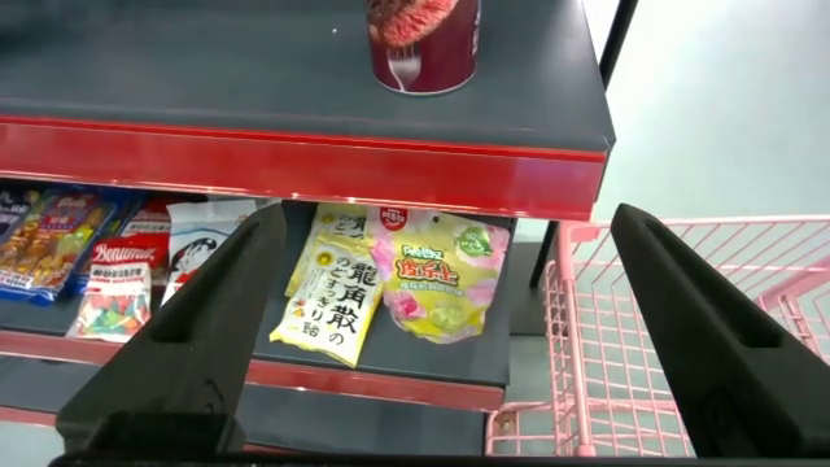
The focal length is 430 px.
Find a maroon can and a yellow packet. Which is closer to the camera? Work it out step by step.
Maroon can: at (422, 30), depth ≈ 21.9 cm
Yellow packet: at (438, 251), depth ≈ 49.6 cm
Compare the depths: 21.9 < 49.6
Answer: maroon can
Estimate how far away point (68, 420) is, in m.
0.06
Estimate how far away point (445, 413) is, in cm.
92.3
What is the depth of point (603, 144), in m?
0.22
